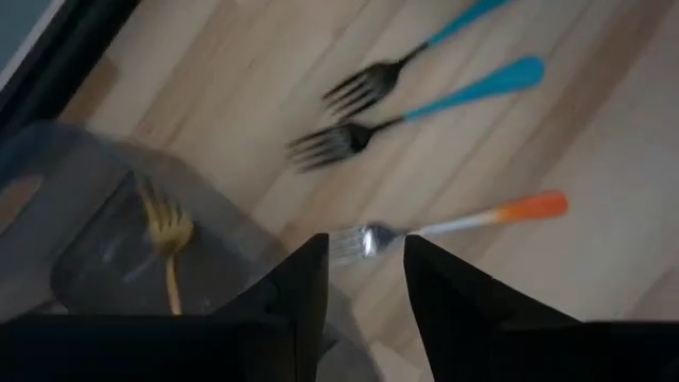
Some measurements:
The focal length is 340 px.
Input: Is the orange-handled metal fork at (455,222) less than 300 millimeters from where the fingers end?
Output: yes
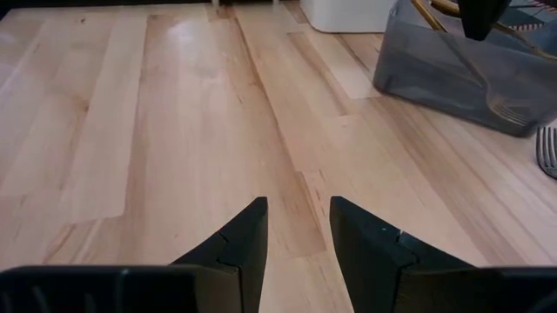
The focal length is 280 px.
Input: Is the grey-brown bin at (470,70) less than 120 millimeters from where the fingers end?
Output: no
